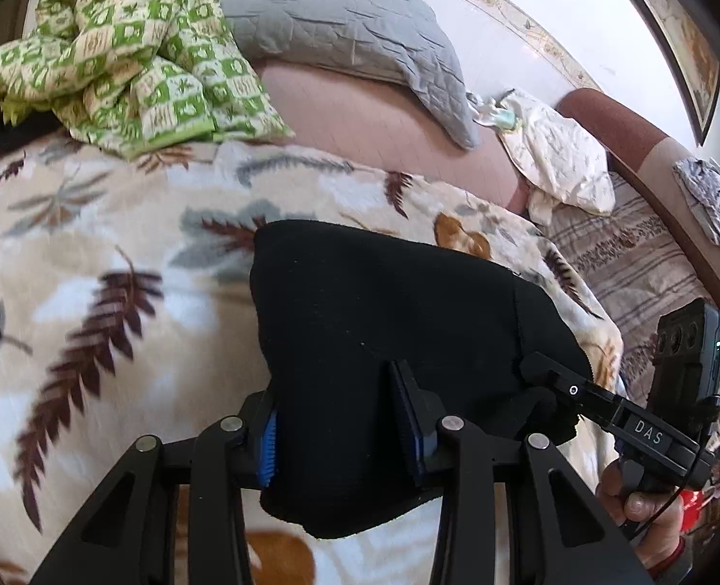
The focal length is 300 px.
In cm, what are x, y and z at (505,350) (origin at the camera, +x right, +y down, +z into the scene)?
(9.0, 3.5, 16.4)

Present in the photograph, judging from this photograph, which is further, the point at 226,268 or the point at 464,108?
the point at 464,108

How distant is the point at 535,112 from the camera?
57.8cm

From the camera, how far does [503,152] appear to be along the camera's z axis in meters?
0.593

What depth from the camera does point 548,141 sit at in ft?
1.852

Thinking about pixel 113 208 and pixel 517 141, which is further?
pixel 517 141

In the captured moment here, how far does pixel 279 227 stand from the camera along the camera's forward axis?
147 millimetres

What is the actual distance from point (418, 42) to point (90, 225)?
1.802ft

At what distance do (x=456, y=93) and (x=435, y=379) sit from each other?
20.67 inches

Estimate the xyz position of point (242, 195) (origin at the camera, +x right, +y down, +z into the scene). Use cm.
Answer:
(-13.5, -11.2, 31.1)

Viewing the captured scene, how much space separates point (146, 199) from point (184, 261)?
107mm

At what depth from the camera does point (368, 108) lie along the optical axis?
0.481 meters

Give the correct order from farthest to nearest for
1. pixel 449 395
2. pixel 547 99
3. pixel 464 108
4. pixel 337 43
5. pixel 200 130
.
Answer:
pixel 547 99, pixel 464 108, pixel 337 43, pixel 200 130, pixel 449 395

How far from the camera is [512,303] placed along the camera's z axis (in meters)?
0.183

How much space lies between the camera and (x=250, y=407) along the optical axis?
3.53 inches

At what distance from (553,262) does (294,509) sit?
0.653 meters

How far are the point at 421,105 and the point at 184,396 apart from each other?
1.968 feet

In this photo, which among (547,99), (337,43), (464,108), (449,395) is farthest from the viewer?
(547,99)

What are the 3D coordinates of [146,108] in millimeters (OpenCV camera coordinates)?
(-269, -237, 250)

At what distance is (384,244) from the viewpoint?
0.158 metres

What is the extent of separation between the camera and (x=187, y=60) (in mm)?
272

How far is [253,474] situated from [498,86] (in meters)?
1.040

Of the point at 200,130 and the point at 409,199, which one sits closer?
the point at 200,130
